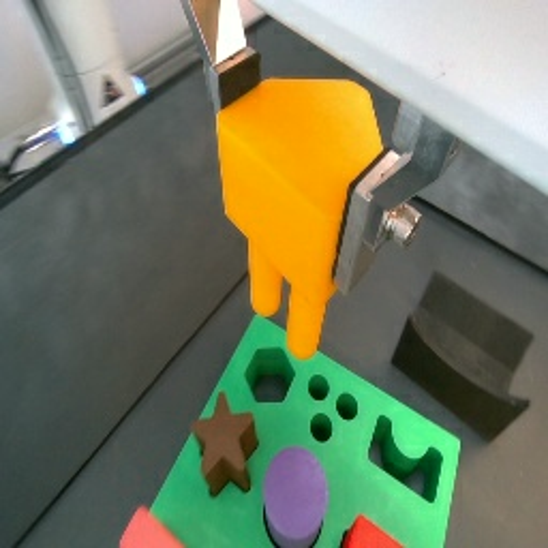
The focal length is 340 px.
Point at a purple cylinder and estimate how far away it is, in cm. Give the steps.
Position in the image: (296, 484)
Endpoints: (264, 497), (326, 497)
Span in the image = 326 - 264 = 62 px
Physical span ≈ 4.7 cm
Distance = focal length * physical span / span in the image = 340 * 4.7 / 62 = 25.8 cm
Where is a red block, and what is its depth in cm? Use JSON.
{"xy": [144, 529], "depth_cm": 24.4}
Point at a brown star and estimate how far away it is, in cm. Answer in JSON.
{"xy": [227, 439], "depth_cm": 27.4}
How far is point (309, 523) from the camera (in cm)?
24.3
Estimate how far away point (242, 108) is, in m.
0.144
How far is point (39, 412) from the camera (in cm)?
33.6
